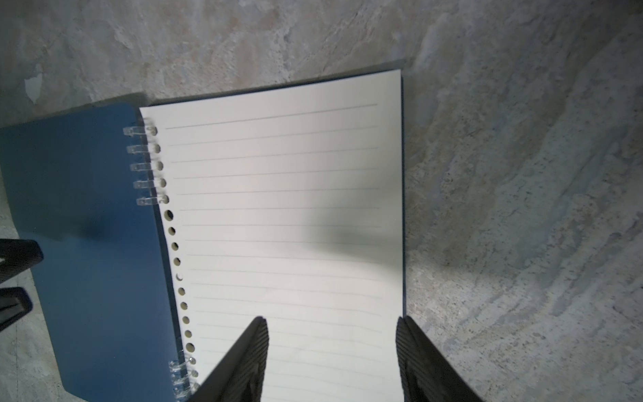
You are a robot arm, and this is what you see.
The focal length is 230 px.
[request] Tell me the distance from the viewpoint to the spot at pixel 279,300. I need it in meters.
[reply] That's 0.148 m.
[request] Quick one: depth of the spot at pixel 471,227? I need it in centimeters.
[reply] 11.6 cm, roughly.
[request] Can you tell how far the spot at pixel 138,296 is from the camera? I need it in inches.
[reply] Its depth is about 6.8 in.
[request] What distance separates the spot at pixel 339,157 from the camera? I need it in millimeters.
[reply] It's roughly 124 mm from the lens.
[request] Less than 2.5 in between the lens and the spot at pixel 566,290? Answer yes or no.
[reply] No
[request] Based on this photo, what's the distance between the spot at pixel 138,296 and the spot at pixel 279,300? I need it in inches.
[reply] That's roughly 4.4 in.
